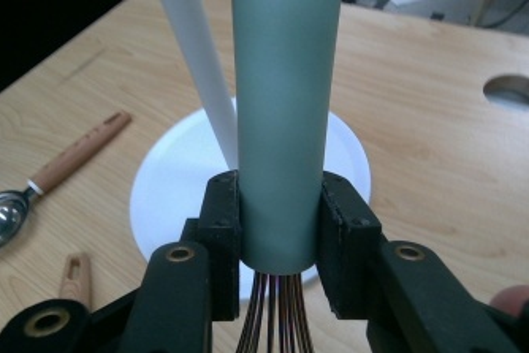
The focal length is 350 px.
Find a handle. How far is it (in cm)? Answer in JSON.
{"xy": [57, 170], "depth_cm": 34.1}
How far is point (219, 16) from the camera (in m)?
0.472
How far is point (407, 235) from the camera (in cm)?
25.7
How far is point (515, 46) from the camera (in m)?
0.342
